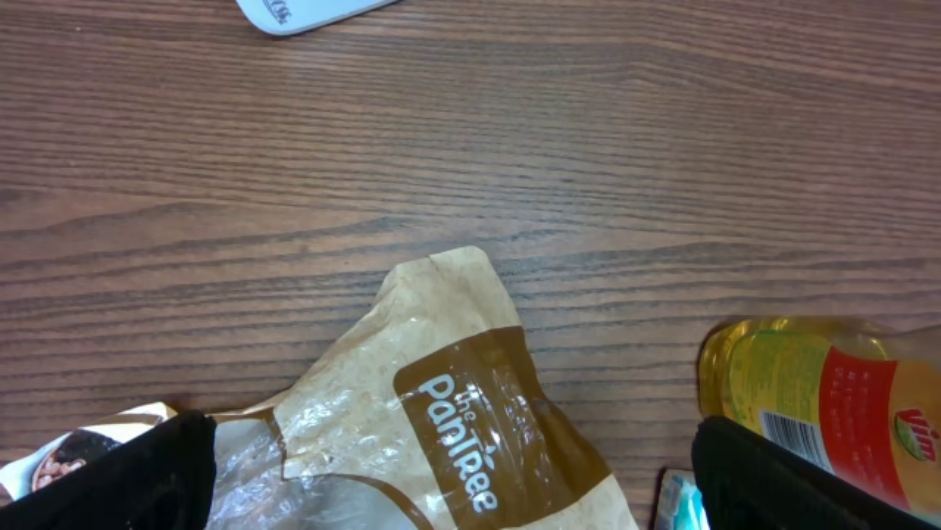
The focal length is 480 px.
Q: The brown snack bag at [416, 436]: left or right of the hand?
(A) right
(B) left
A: B
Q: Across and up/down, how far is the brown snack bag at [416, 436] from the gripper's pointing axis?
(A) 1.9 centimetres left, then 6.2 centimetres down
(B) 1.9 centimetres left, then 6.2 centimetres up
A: A
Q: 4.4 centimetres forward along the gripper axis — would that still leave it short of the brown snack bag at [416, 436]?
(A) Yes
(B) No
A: A
